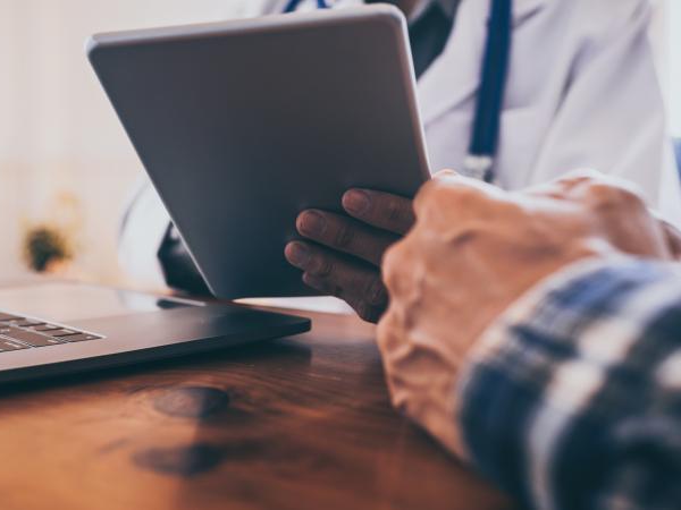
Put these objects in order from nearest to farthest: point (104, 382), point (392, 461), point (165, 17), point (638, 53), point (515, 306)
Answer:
point (515, 306) → point (392, 461) → point (104, 382) → point (638, 53) → point (165, 17)

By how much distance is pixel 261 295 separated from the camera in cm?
63

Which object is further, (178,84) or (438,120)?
(438,120)

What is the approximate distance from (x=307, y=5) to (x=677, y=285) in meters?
0.93

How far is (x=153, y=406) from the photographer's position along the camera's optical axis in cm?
36

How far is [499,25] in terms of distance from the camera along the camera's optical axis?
0.94 meters

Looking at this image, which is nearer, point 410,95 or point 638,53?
point 410,95

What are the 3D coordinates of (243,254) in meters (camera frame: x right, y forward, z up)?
(-0.08, 0.57, 0.00)

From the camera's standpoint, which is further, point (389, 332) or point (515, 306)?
point (389, 332)

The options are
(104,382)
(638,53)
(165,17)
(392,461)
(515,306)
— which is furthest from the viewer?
(165,17)

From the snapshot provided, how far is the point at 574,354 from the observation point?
22 cm

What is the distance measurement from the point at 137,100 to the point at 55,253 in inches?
113

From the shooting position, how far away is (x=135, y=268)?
1048mm

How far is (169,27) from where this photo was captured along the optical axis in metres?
0.42

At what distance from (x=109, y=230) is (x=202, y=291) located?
2.69m

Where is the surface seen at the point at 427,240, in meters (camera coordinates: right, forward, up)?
(0.03, 0.30, 0.01)

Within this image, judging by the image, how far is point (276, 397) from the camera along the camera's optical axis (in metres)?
0.38

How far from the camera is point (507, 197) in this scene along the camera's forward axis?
29 cm

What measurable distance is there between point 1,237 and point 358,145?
344cm

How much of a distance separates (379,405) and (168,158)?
0.24 m

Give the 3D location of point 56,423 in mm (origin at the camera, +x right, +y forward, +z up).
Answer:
(-131, 330, -78)

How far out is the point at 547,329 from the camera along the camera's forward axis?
0.74 ft

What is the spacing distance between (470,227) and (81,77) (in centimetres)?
348
